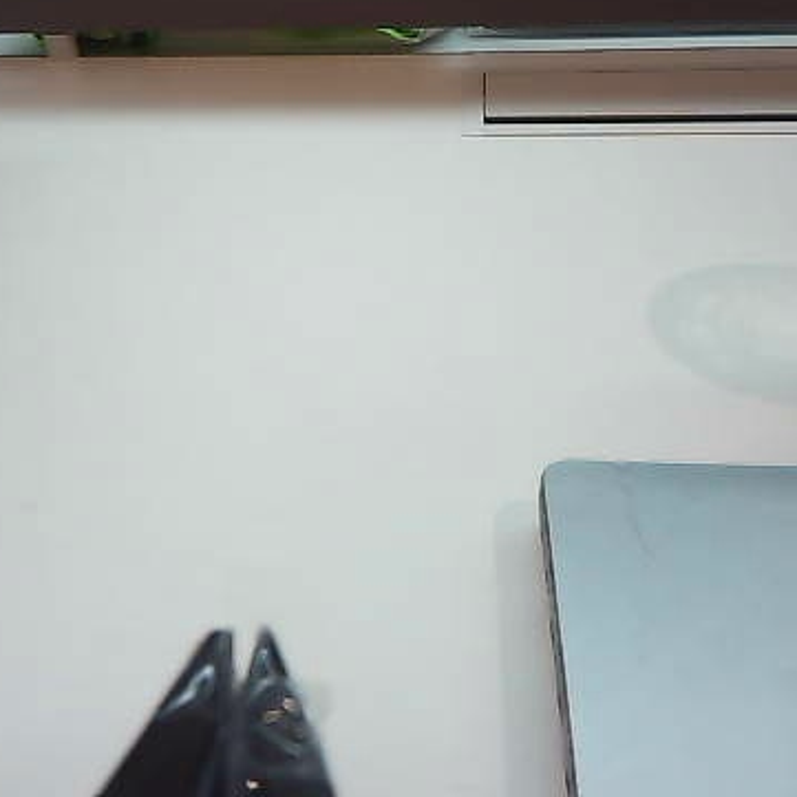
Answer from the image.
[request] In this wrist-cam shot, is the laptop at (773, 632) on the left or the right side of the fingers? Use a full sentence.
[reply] Relative to my fingers, the laptop at (773, 632) is on my right.
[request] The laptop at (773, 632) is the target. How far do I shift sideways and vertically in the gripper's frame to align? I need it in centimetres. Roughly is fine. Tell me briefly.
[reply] Go 12 cm to the right and 12 cm down.
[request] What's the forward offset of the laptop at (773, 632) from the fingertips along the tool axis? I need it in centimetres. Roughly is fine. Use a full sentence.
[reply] The axial distance from the jaws to the laptop at (773, 632) is 11 cm.
